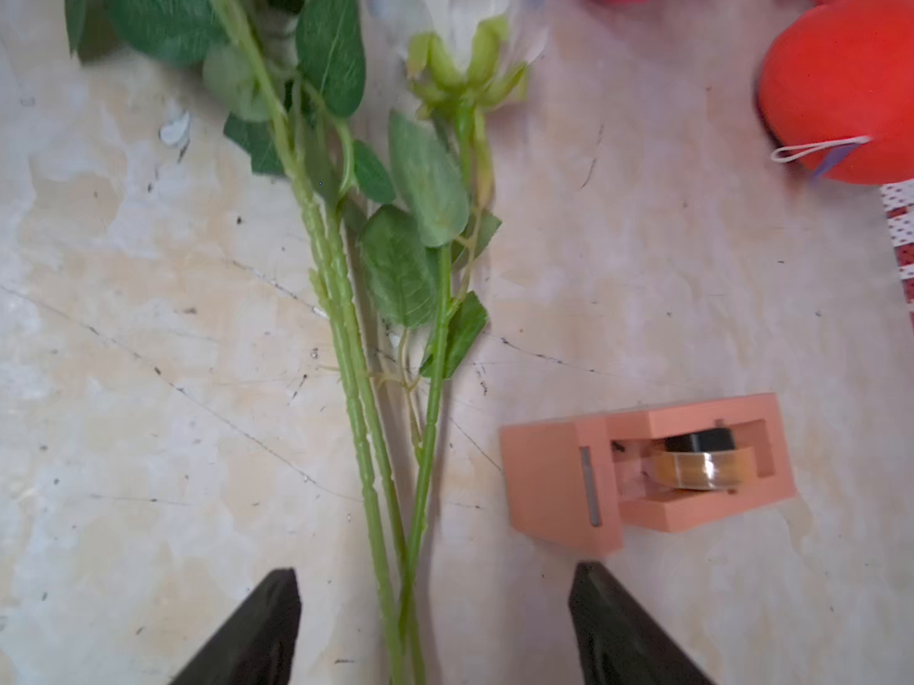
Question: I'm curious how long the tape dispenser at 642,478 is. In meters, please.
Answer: The overall length of the tape dispenser at 642,478 works out to 0.129 m.

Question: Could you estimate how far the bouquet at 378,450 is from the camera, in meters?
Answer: From the lens, the bouquet at 378,450 is about 0.178 m away.

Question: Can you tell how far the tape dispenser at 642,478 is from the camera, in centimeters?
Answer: The tape dispenser at 642,478 appears at a camera distance of 17.8 cm.

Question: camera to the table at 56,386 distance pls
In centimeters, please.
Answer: The estimated depth of the table at 56,386 from the camera is 14.7 cm.

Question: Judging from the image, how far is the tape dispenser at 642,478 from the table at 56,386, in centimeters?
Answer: The straight-line distance between the tape dispenser at 642,478 and the table at 56,386 is 22.9 cm.

